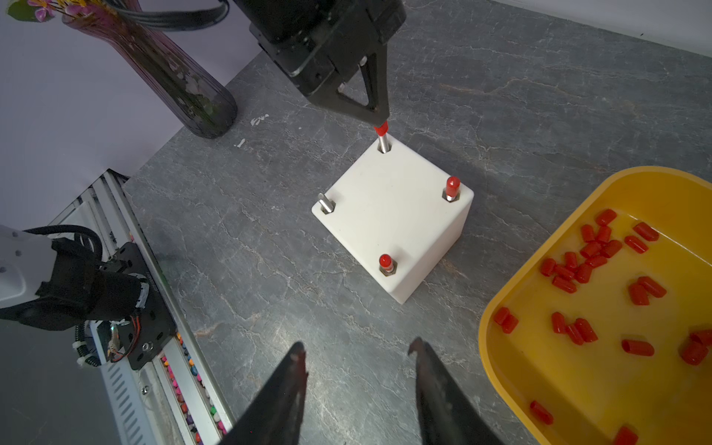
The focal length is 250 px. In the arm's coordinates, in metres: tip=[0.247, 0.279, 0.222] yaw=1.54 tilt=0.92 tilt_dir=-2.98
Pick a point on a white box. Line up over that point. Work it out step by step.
White box: pixel (394, 216)
Going straight down, the gripper lands at: (403, 347)
Offset right in the picture ~ 0.007 m (as if seen from straight overhead; perspective puts the point's pixel left of the landing spot)
Offset up in the picture ~ 0.100 m
Picture right, in the arm's axes = (cos(yaw), sin(yaw)) = (cos(1.54), sin(1.54)) = (0.031, 1.000)
Picture up, in the arm's axes = (-sin(yaw), cos(yaw)) = (-1.000, 0.031)
Move = offset right * picture right + offset up * picture up = 0.007 * (0.031, 1.000) + 0.100 * (-1.000, 0.031) = (-0.100, 0.010) m
Target = tip + move = (0.247, 0.279) + (-0.100, 0.010) = (0.147, 0.289) m
Length of the move = sqrt((-0.100)**2 + 0.010**2) = 0.100 m
Lined up already (within 0.02 m)? 0.100 >= 0.02, so no
